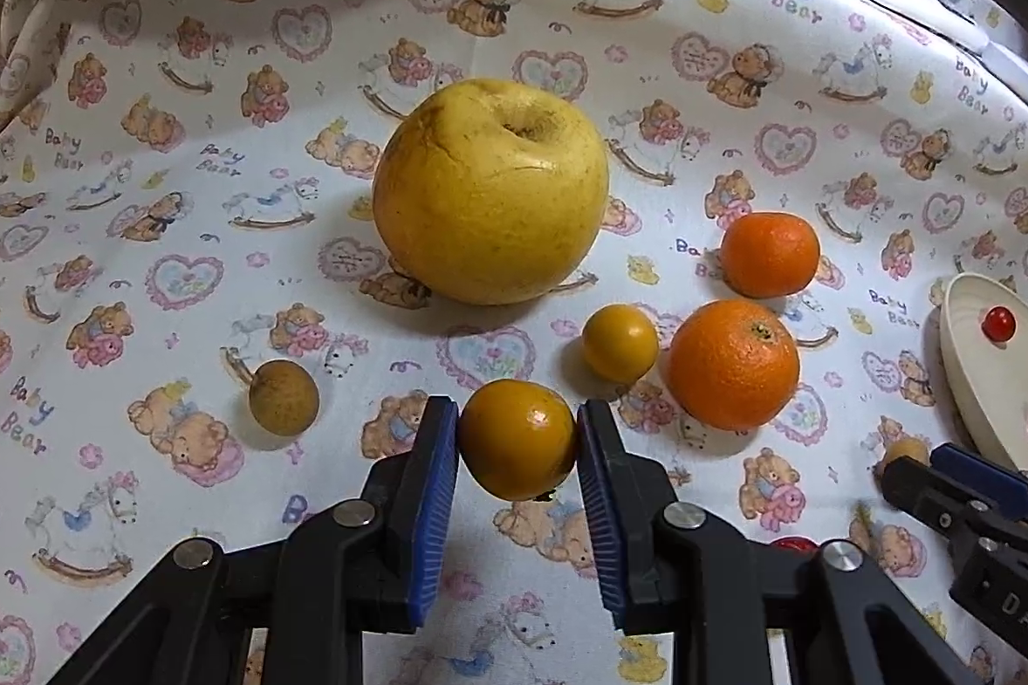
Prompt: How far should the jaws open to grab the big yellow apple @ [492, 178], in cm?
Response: around 8.2 cm

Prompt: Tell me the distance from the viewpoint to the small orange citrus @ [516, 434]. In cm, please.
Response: around 10.5 cm

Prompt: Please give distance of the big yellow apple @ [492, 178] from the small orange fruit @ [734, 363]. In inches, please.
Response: around 4.0 in

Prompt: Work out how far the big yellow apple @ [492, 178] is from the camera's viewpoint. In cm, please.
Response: around 17.0 cm

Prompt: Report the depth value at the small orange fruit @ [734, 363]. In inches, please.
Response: around 6.7 in

